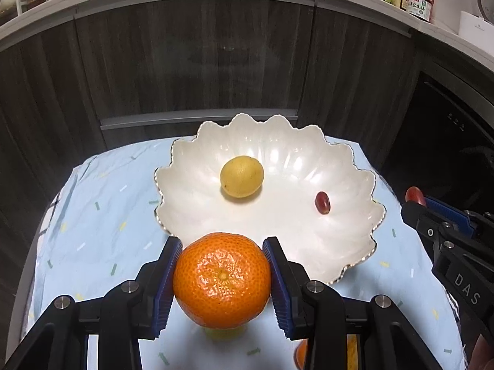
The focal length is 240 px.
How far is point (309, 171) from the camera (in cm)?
34.9
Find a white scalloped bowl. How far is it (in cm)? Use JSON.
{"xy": [302, 165], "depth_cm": 35.5}
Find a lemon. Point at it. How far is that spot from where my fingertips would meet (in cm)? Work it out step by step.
Where the fingertips would meet: at (221, 244), depth ≈ 13.1 cm
Lemon: at (242, 173), depth ≈ 29.6 cm
Forward = object depth - fingertip depth = 29.6 - 13.1 = 16.5 cm
Right of the fingertips ≈ 2.6 cm
Down from the fingertips ≈ -4.6 cm
Total distance = sqrt(forward^2 + right^2 + down^2) = sqrt(16.5^2 + 2.6^2 + (-4.6)^2) = 17.3 cm
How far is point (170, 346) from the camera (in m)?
0.191
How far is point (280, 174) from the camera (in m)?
0.360
